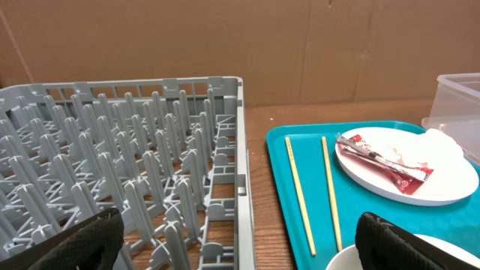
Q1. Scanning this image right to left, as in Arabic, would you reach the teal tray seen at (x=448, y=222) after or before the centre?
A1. Before.

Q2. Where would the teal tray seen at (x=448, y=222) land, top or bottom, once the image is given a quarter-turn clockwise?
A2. Bottom.

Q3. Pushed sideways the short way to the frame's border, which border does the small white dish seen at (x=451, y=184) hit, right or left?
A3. Right.

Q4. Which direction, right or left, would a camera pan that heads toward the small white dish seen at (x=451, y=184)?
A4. Right.

